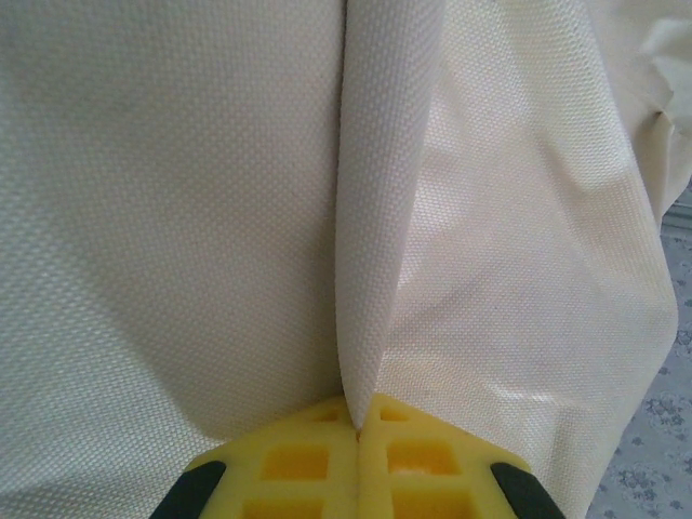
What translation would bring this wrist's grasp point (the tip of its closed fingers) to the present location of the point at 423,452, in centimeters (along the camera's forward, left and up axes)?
(-2.1, -1.1, 0.2)

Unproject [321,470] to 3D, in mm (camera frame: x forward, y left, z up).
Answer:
(69, 5, -34)

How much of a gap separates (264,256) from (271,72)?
0.029 meters

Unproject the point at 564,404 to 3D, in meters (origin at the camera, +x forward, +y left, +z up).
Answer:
(0.123, -0.062, -0.042)

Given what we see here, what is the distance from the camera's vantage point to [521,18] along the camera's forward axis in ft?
0.283

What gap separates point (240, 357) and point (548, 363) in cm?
8.5

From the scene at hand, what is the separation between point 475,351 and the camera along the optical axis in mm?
105

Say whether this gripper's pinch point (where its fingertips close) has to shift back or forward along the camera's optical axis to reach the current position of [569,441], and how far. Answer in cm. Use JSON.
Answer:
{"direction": "forward", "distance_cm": 3.5}

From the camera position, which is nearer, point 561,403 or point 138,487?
point 138,487

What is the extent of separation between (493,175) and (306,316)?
0.053 meters

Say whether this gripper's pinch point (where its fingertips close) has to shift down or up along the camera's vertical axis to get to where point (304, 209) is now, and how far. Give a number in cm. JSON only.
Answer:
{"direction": "up", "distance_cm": 4.4}

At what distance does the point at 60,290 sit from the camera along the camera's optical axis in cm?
6.1

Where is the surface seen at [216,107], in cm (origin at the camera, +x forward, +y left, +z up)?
(6.1, 2.0, 2.2)

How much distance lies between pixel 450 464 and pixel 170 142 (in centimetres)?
6.5

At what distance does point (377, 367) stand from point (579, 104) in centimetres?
7.4

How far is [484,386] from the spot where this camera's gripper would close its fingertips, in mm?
38

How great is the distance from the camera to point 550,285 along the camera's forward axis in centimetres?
11.3

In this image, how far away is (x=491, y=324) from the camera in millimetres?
105

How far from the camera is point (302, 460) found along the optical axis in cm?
7.1

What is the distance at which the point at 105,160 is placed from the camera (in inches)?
2.38

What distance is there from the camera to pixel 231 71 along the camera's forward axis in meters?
0.060

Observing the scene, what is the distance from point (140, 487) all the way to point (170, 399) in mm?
19

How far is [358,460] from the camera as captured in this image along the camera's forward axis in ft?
0.212

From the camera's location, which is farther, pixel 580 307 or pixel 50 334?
pixel 580 307

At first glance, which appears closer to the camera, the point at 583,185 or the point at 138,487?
the point at 138,487
